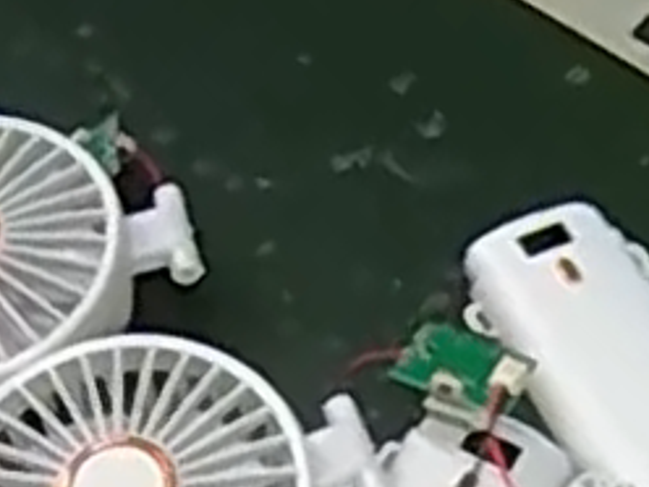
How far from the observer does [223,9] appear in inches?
20.71

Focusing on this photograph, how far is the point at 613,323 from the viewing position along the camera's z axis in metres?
0.424

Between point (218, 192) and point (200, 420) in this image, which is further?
point (218, 192)

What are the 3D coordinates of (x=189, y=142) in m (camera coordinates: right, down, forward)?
(-0.041, -0.031, 0.494)

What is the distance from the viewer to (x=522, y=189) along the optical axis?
46.6 cm

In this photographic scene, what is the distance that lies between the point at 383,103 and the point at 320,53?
30 millimetres

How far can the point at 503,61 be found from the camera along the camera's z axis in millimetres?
500

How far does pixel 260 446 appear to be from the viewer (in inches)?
14.73

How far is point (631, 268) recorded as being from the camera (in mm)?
441

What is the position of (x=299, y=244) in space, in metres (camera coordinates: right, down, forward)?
(-0.007, 0.000, 0.459)

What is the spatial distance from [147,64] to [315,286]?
108 millimetres

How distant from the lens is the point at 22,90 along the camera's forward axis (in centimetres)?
50.0

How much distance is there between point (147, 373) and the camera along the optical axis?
0.391 meters

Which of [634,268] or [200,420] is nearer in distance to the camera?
[200,420]

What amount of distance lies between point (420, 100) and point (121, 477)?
0.591ft

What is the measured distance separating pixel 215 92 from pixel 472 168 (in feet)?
0.287

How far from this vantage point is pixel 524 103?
490mm

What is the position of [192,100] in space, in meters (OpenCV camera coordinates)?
(-0.042, -0.045, 0.506)

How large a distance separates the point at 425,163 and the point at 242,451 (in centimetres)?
13.5

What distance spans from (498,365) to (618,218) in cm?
9.5
